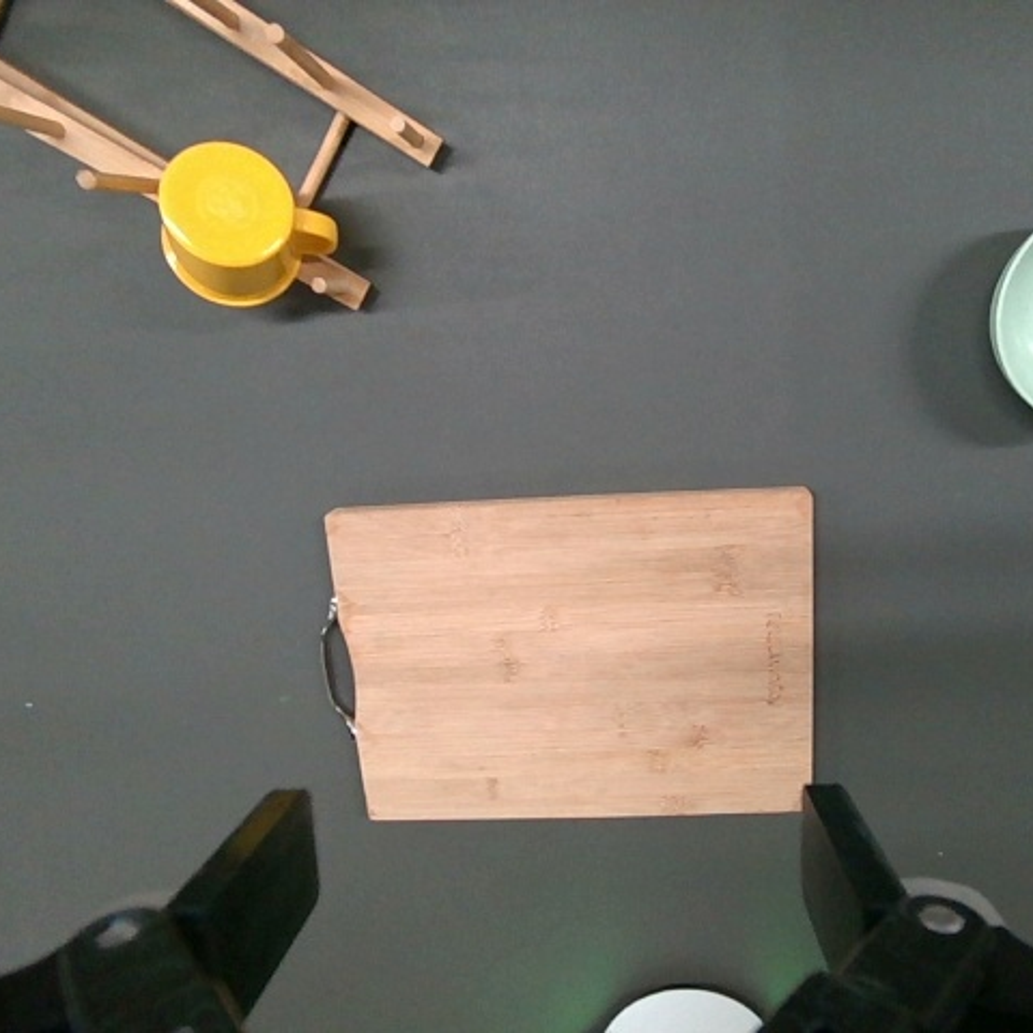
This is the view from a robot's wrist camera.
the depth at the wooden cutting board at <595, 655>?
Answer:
It's roughly 59.0 cm from the lens.
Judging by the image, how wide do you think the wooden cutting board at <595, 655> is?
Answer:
The wooden cutting board at <595, 655>: about 32.6 cm.
